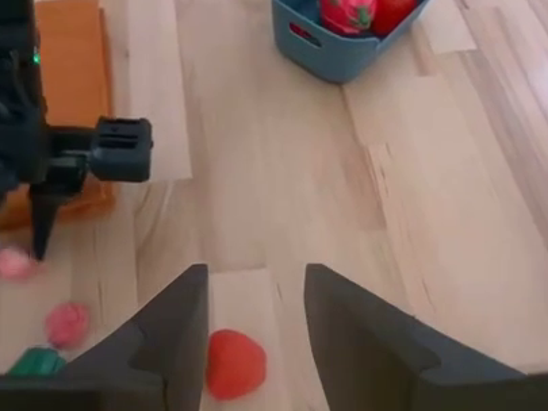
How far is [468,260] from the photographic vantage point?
33.3cm

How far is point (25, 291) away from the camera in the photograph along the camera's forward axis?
0.949 feet

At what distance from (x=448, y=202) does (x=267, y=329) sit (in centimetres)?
17.1

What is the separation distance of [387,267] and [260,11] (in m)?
0.271

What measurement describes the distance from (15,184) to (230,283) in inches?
6.33

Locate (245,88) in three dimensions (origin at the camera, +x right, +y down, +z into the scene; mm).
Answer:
(-26, -102, 383)

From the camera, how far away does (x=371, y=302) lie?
0.281 feet

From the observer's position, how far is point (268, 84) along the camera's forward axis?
0.387 metres

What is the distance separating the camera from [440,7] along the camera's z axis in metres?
0.447

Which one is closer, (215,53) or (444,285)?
(444,285)

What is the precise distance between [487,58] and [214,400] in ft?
1.228

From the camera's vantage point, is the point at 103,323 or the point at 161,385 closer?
the point at 161,385

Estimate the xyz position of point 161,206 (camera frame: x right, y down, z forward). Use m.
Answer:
(-0.086, 0.001, 0.327)

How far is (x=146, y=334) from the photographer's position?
0.067 metres

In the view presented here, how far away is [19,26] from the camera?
19.9cm

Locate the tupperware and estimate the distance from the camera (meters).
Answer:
(326, 57), 0.365 meters

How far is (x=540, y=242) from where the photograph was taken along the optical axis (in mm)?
344
